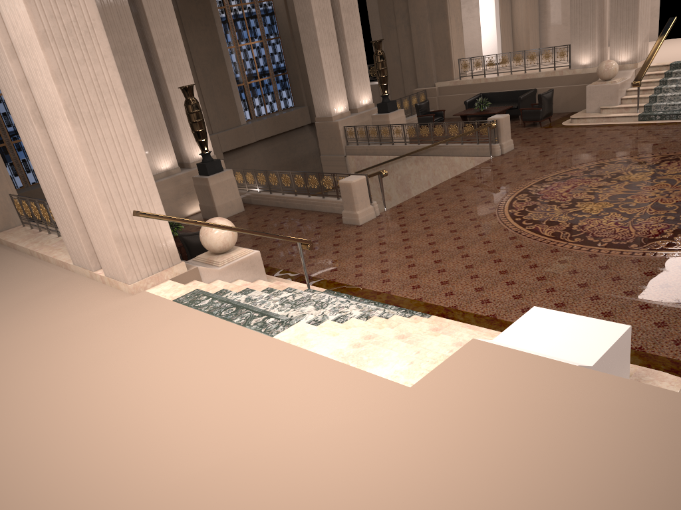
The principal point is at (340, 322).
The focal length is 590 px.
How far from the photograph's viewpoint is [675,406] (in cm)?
339

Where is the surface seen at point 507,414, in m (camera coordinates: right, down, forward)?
(1.02, 0.57, 3.60)

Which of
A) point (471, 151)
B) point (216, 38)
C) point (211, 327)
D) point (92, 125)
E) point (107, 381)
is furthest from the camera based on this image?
point (216, 38)

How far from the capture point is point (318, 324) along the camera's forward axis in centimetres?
552

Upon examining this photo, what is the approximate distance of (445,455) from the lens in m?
3.38

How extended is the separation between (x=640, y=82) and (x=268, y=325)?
12512 mm

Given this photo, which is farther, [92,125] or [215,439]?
[92,125]

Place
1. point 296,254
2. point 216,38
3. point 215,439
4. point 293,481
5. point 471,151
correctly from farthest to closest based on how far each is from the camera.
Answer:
point 216,38
point 471,151
point 296,254
point 215,439
point 293,481

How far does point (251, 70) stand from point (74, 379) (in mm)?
20537

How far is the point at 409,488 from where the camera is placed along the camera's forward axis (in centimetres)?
320

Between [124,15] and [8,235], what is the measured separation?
17.6 ft

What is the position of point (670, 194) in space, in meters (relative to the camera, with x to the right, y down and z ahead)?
(5.20, -2.02, 9.23)

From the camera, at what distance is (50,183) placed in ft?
23.5

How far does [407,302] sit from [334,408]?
371cm

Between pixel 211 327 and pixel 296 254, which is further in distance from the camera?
pixel 296 254

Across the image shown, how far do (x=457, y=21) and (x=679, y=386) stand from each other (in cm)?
1689

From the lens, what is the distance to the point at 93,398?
4763mm

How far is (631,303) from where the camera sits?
21.1 ft

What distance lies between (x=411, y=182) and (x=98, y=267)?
9.94m

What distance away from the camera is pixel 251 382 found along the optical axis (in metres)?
4.53

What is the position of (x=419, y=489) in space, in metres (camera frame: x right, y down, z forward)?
(0.43, 0.91, 3.18)

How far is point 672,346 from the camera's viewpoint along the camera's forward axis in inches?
220

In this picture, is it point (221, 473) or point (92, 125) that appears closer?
point (221, 473)
